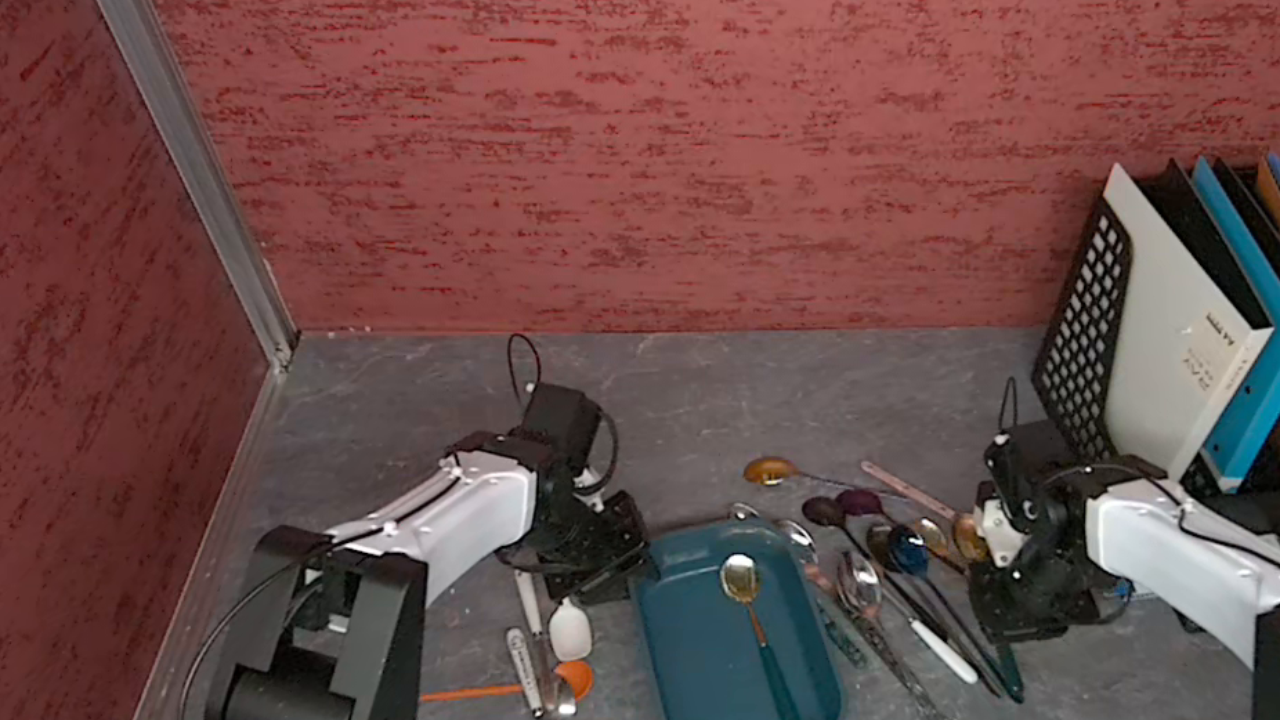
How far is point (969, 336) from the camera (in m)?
1.243
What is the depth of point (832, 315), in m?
1.243
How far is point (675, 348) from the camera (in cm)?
122.8
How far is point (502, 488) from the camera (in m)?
0.678
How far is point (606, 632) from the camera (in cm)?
98.1
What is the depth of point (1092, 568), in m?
0.760
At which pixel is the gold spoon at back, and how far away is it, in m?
(776, 470), 1.113 m
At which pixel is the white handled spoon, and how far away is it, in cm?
(918, 628), 97.3 cm
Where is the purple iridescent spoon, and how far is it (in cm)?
(832, 512), 106.9 cm
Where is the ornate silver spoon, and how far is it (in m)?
(859, 578), 0.984 m
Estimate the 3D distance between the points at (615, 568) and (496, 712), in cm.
19.3
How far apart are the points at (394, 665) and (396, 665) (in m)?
0.001
